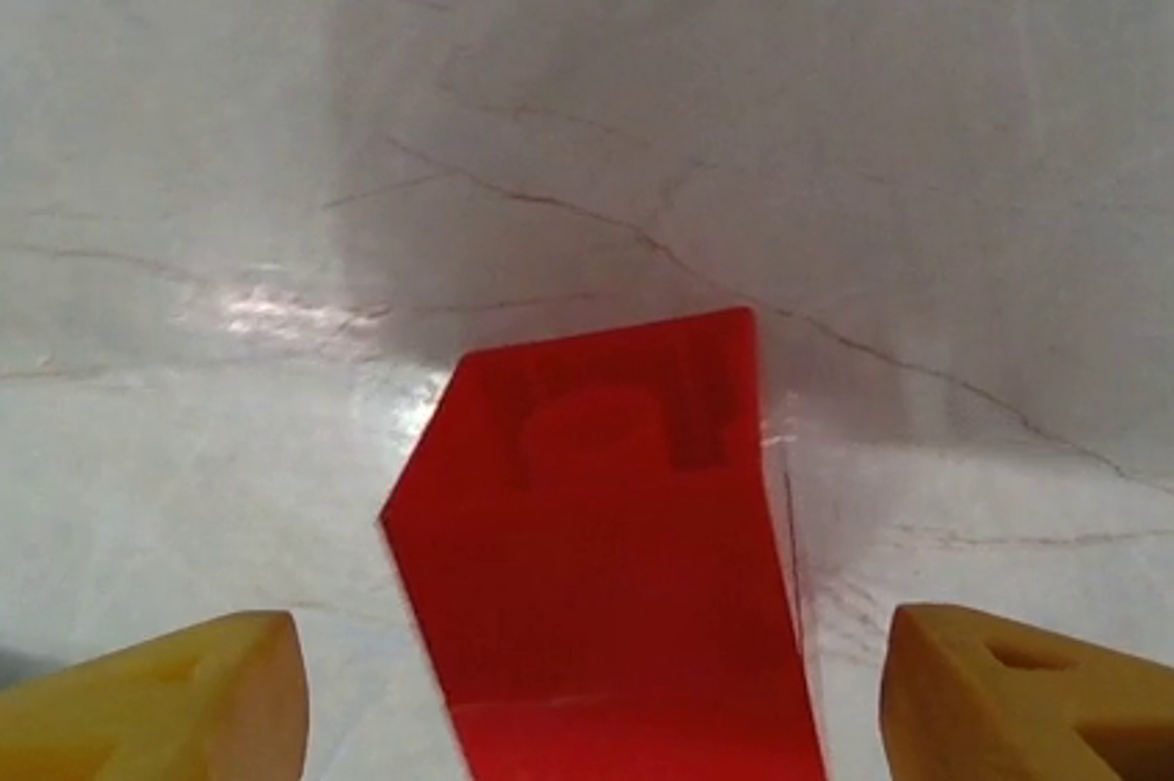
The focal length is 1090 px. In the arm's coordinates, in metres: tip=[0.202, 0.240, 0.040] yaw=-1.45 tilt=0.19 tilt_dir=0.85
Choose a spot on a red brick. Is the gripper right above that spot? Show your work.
Red brick: pixel (614, 602)
Going straight down, the gripper lands at: (590, 669)
Offset right in the picture ≈ 0.003 m
Offset up in the picture ≈ 0.009 m
Picture right, in the arm's axes = (cos(yaw), sin(yaw)) = (cos(-1.45), sin(-1.45)) = (0.121, -0.993)
Picture up, in the arm's axes = (-sin(yaw), cos(yaw)) = (0.993, 0.121)
Move = offset right × picture right + offset up × picture up = 0.003 × (0.121, -0.993) + 0.009 × (0.993, 0.121) = (0.009, -0.002) m
New position = tip + move = (0.202, 0.240) + (0.009, -0.002) = (0.211, 0.238) m
Length of the move = √(0.009² + (-0.002)²) = 0.009 m
Lined up (within 0.02 m)? 0.009 < 0.02, so yes
